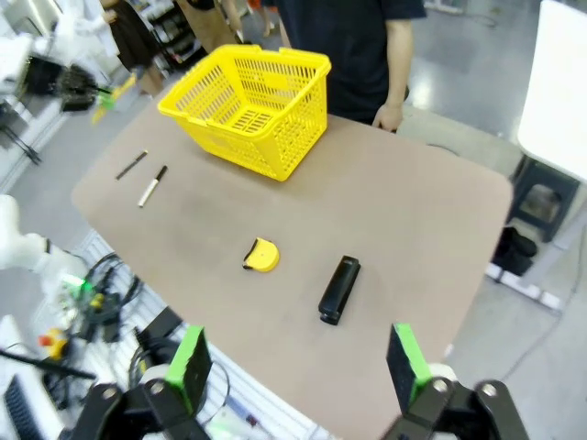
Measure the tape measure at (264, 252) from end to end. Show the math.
Real size: about 6.1 cm
Opposite edges: (256, 270), (270, 242)
Size in pixels = sqrt((270 - 256)^2 + (270 - 242)^2) = 31 px
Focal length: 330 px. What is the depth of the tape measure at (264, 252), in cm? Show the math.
Distance from the camera = focal length * real size / size in pixels = 330 * 6.1 / 31 = 64.9 cm
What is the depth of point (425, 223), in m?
0.60
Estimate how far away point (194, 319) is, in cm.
62.2
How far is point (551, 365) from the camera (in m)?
1.09
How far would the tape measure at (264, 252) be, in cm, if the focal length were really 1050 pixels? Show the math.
Distance from the camera = focal length * real size / size in pixels = 1050 * 6.1 / 31 = 206.6 cm
